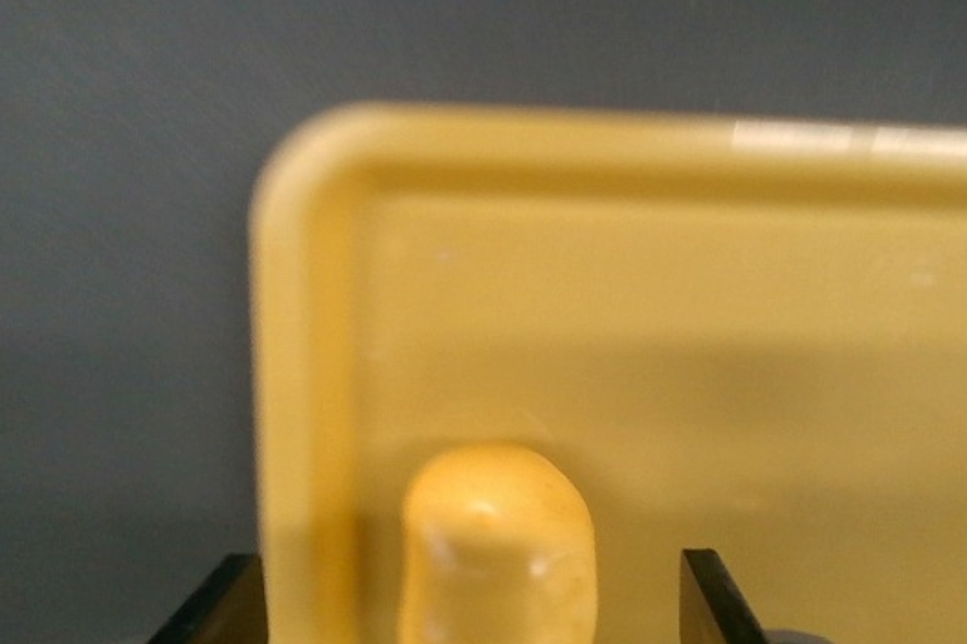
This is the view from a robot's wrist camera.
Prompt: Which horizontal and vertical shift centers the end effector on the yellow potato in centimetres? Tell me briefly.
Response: 0.3 cm to the right and 2.4 cm down, then it's aligned.

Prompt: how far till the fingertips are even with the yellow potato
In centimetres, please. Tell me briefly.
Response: 4.4 cm from the fingertips.

